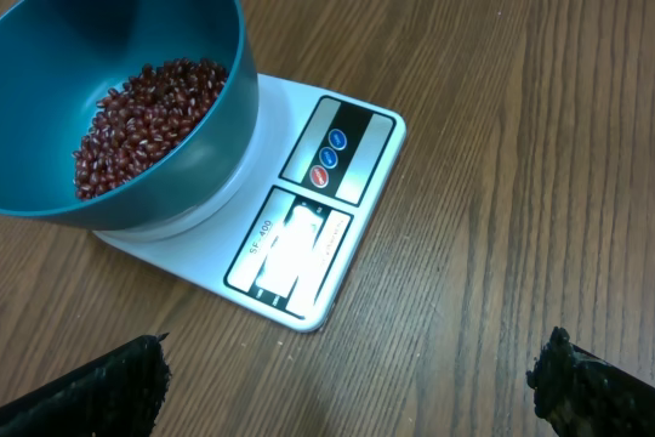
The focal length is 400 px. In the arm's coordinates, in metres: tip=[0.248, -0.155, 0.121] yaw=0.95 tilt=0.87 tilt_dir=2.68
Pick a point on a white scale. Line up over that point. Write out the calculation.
White scale: at (262, 244)
Spot straight below the gripper: (400, 375)
Error right in the image ≈ -0.078 m
Error up in the image ≈ 0.072 m
Image right, in the arm's axes = (cos(yaw), sin(yaw)) = (cos(0.95), sin(0.95)) = (0.582, 0.813)
Image up, in the arm's axes = (-sin(yaw), cos(yaw)) = (-0.813, 0.582)
Move = error right × image right + error up × image up = -0.078 × (0.582, 0.813) + 0.072 × (-0.813, 0.582) = (-0.104, -0.022) m
New position = tip + move = (0.248, -0.155) + (-0.104, -0.022) = (0.144, -0.177) m
Distance to move = √((-0.104)² + (-0.022)²) = 0.106 m
Lined up before moving (within 0.02 m)? 0.106 ≥ 0.02, so no
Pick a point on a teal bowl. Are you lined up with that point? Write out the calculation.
Teal bowl: at (60, 52)
Spot straight below the gripper: (400, 375)
Error right in the image ≈ -0.206 m
Error up in the image ≈ 0.188 m
Image right, in the arm's axes = (cos(yaw), sin(yaw)) = (cos(0.95), sin(0.95)) = (0.582, 0.813)
Image up, in the arm's axes = (-sin(yaw), cos(yaw)) = (-0.813, 0.582)
Move = error right × image right + error up × image up = -0.206 × (0.582, 0.813) + 0.188 × (-0.813, 0.582) = (-0.273, -0.058) m
New position = tip + move = (0.248, -0.155) + (-0.273, -0.058) = (-0.025, -0.213) m
Distance to move = √((-0.273)² + (-0.058)²) = 0.279 m
Lined up (within 0.02 m)? 0.279 ≥ 0.02, so no
